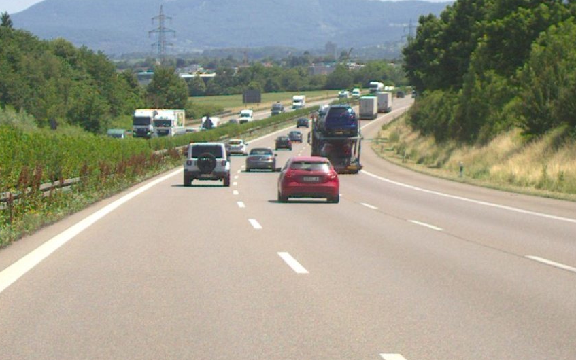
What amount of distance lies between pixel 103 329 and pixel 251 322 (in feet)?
5.70

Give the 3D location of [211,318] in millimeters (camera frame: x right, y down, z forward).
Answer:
(-703, 1270, 21426)

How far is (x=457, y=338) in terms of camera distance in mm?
19501

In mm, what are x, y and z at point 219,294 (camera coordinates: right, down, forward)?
(-736, 1227, 25041)

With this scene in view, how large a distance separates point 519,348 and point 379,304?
5.16 m

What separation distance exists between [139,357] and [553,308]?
7.44m

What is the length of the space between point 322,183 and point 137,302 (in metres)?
45.9

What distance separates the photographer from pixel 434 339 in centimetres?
1928

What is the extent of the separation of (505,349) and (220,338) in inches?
91.9

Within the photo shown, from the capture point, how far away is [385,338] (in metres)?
19.2

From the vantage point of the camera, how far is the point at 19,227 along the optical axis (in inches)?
1450

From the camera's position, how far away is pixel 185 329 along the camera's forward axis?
65.2 feet

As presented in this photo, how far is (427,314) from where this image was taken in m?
22.3

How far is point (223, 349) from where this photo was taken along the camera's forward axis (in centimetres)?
1819

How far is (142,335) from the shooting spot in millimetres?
19369

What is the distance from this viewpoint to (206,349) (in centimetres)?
1815

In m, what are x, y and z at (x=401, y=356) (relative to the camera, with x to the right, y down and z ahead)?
(0.86, 1.33, 17.74)
